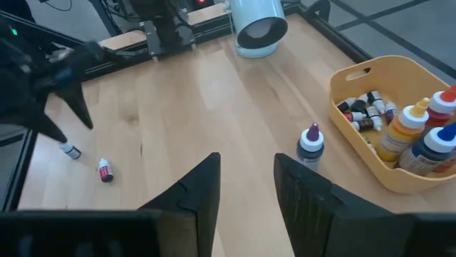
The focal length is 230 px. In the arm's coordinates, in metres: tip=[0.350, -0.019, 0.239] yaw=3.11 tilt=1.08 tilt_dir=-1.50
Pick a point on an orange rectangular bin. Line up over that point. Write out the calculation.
Orange rectangular bin: at (404, 82)
Spot straight below the gripper: below the image
Gap right in the image ≈ 0.253 m
Gap up in the image ≈ 0.254 m
Image right, in the arm's axes = (cos(yaw), sin(yaw)) = (cos(3.11), sin(3.11)) = (-1.000, 0.032)
Image up, in the arm's axes = (-sin(yaw), cos(yaw)) = (-0.032, -1.000)
Move = gap right × image right + gap up × image up = 0.253 × (-1.000, 0.032) + 0.254 × (-0.032, -1.000) = (-0.261, -0.246) m
Target = tip + move = (0.350, -0.019) + (-0.261, -0.246) = (0.089, -0.265) m
Length of the move = √((-0.261)² + (-0.246)²) = 0.359 m
Lined up to begin with (within 0.02 m)? 0.359 ≥ 0.02, so no
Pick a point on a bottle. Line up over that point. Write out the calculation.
Bottle: at (406, 128)
Spot straight below the gripper: below the image
Gap right in the image ≈ 0.191 m
Gap up in the image ≈ 0.136 m
Image right, in the arm's axes = (cos(yaw), sin(yaw)) = (cos(3.11), sin(3.11)) = (-1.000, 0.032)
Image up, in the arm's axes = (-sin(yaw), cos(yaw)) = (-0.032, -1.000)
Move = gap right × image right + gap up × image up = 0.191 × (-1.000, 0.032) + 0.136 × (-0.032, -1.000) = (-0.195, -0.130) m
Target = tip + move = (0.350, -0.019) + (-0.195, -0.130) = (0.155, -0.149) m
Length of the move = √((-0.195)² + (-0.130)²) = 0.234 m
Lined up to begin with (within 0.02 m)? 0.234 ≥ 0.02, so no
